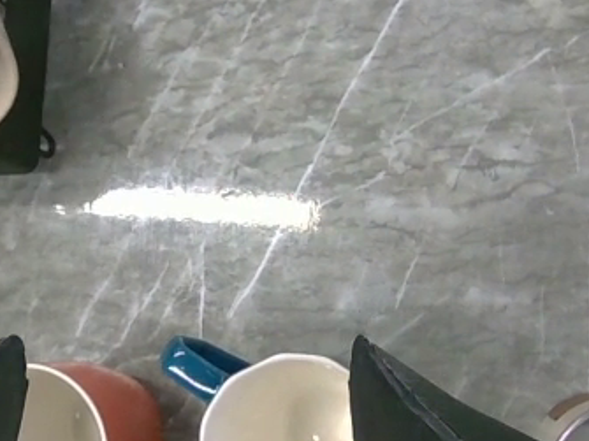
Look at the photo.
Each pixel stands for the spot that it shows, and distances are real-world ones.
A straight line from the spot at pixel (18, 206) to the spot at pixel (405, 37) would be 258 mm long.
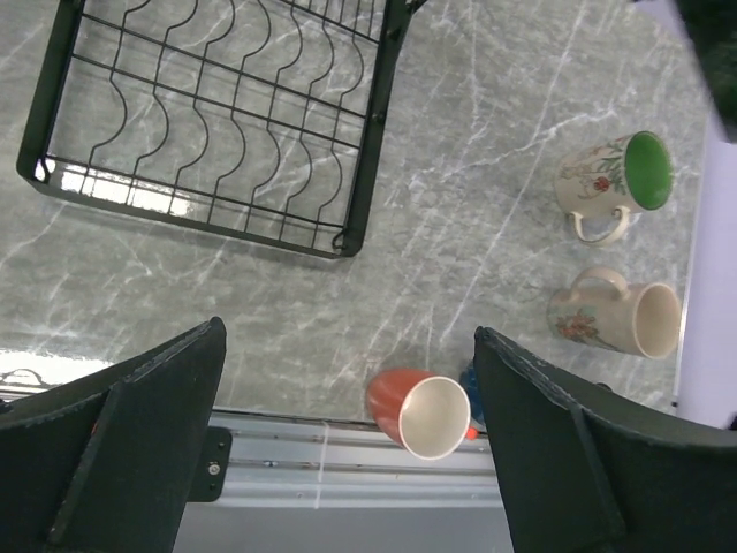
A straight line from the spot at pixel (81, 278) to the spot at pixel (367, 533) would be 410 mm long.
